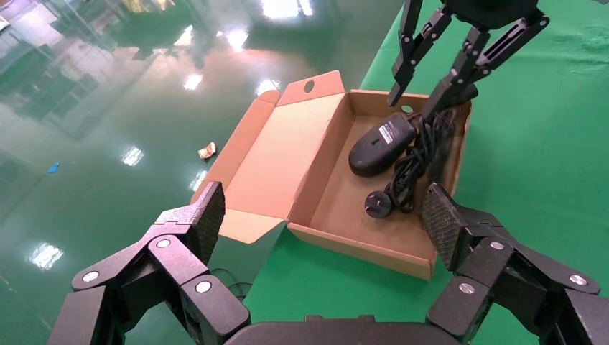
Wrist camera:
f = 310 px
How far does the round plug at pixel (378, 204) sit from the black mouse at pixel (380, 143), in mm?
Answer:
It comes to 83mm.
Give me the range from the camera to pixel (38, 241). Give it in mm.
Answer:
Maybe 633mm.
Let me know the depth of pixel (59, 277). Give it in mm.
Answer:
Its depth is about 567mm.
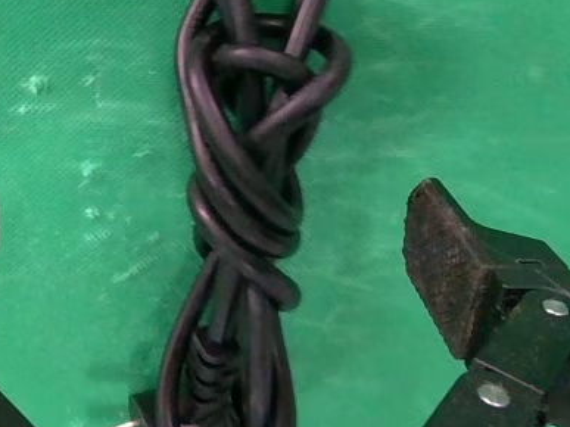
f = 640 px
How far does pixel (376, 256) sit from pixel (438, 170), in mm?
Answer:
It comes to 32mm.
Give me the range from the camera to pixel (273, 155). Give it in mm.
Answer:
Maybe 167mm.
Let me know the depth of pixel (460, 125). Give it in mm.
Answer:
Its depth is about 198mm.
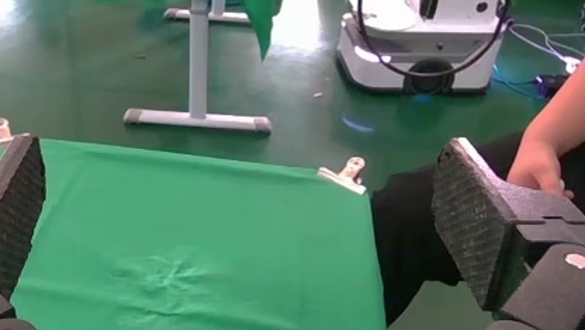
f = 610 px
How far does pixel (582, 99) sit from pixel (47, 93), in mm?
Answer:
It comes to 2223mm.
Give me the range from the camera to pixel (176, 212). Give it in mm.
Answer:
Maybe 831mm.
Let me know the depth of pixel (447, 34). Give it in mm.
Answer:
Its depth is about 2523mm.
